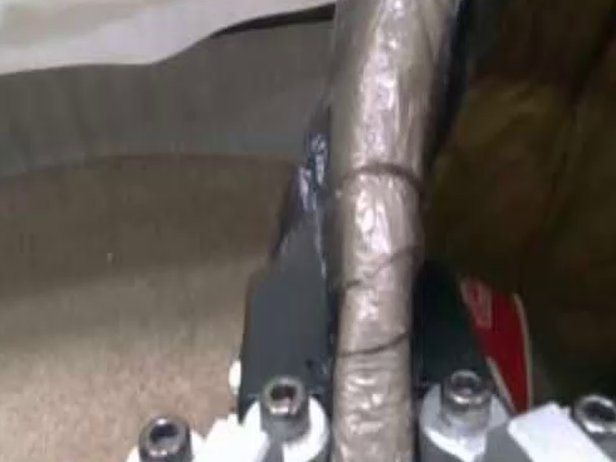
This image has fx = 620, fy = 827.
Operator: What is the depth value of the surface at (254, 253)? I need it in centimetres. A rough figure will do.
Robot: I'd say 59 cm.
Operator: what depth is the surface at (74, 277) at
I need it in centimetres. A rough figure will do.
Robot: Approximately 58 cm.
Operator: Please compute the straight-line distance between the surface at (254, 253) and the surface at (148, 370). I need it in centimetres. A rough figure will do.
Robot: 13 cm
Operator: Compute the depth of the surface at (172, 309) in camera coordinates. I need it in centimetres. A rough figure will do.
Robot: That's 56 cm.
Operator: Estimate depth: the surface at (203, 23). I need it in centimetres. A rough figure will do.
Robot: I'd estimate 39 cm.
Operator: How far do you reckon the surface at (235, 244) is from the surface at (133, 374)? I need it in centimetres. A rough figure will do.
Robot: They're about 13 cm apart.
